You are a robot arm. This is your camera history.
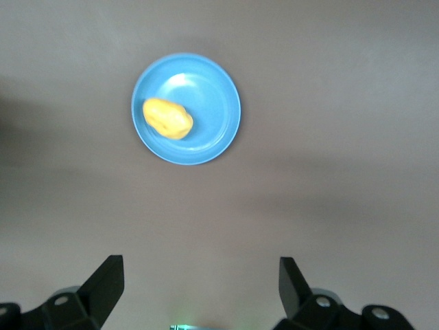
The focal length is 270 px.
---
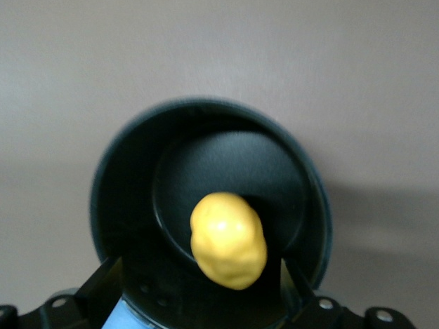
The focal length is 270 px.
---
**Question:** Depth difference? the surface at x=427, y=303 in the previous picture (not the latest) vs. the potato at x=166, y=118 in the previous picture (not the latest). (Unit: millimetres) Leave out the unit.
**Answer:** 183

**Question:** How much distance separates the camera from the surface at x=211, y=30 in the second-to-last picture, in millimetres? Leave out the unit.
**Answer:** 468

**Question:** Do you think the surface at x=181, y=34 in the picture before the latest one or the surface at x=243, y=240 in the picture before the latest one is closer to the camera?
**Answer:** surface at x=181, y=34 in the picture before the latest one

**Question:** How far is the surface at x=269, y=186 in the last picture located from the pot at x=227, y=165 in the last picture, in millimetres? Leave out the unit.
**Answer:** 42

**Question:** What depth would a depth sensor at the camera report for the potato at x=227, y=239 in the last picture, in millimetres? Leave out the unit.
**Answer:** 207

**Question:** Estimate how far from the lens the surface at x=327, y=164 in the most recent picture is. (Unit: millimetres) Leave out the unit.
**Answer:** 241

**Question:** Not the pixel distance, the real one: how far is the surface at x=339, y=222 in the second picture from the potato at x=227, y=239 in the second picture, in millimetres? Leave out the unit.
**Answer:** 107

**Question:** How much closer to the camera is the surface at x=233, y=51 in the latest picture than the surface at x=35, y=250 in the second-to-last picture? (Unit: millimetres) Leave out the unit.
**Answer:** 336

